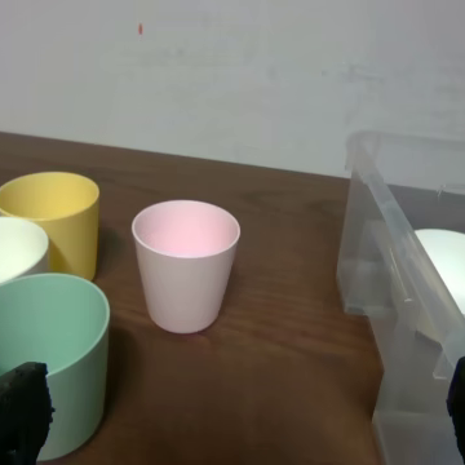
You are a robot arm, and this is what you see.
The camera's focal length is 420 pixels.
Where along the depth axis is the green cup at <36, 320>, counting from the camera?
It's roughly 25.4 cm from the lens.
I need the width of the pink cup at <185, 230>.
About 6.6 cm, judging by the image.
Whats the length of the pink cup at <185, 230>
Around 10.1 cm, longest side.
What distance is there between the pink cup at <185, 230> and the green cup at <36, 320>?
About 13.1 cm, straight-line.
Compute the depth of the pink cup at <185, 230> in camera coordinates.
34.2 cm or so.
